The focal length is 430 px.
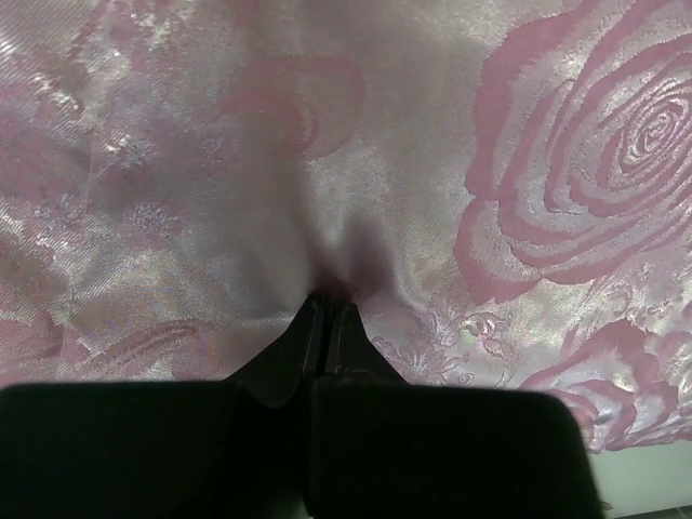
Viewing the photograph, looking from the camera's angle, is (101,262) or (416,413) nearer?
(416,413)

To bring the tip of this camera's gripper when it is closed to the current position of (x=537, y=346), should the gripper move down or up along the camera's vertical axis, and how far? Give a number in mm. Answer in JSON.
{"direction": "down", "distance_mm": 19}

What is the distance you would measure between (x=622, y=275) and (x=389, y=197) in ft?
0.357

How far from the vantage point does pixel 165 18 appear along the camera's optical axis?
8.6 centimetres

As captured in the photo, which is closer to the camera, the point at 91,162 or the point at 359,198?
the point at 91,162

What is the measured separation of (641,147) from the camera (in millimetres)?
132

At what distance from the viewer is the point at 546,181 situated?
131 mm

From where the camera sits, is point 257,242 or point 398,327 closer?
point 257,242

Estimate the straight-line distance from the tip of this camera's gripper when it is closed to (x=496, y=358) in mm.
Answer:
79

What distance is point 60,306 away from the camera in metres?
0.118

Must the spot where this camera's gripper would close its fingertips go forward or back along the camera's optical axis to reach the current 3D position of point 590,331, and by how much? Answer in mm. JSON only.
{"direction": "forward", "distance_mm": 34}

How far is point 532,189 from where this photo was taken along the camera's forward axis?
132 millimetres

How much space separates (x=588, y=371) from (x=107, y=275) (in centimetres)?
20.8

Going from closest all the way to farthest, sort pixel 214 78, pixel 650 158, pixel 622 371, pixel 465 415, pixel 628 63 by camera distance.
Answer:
pixel 465 415 < pixel 214 78 < pixel 628 63 < pixel 650 158 < pixel 622 371

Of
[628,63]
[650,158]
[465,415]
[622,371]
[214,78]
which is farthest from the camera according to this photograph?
[622,371]

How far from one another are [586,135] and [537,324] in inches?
3.11

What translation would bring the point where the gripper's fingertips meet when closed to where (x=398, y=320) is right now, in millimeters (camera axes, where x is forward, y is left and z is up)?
(2, -25, -4)

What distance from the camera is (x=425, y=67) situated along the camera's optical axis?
103 mm

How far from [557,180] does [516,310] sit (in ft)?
0.181

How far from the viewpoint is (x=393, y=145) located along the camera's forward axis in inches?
4.44

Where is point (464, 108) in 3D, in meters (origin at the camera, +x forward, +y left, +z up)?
(0.111, -0.031, 0.041)

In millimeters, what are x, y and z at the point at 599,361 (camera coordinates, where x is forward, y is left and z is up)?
(200, -120, -47)

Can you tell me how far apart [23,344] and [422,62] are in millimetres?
136

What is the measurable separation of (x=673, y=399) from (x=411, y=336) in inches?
7.56

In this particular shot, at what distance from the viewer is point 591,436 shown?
245 millimetres

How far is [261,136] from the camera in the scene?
10.4 cm

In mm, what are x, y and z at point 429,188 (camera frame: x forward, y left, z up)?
(123, -24, 22)
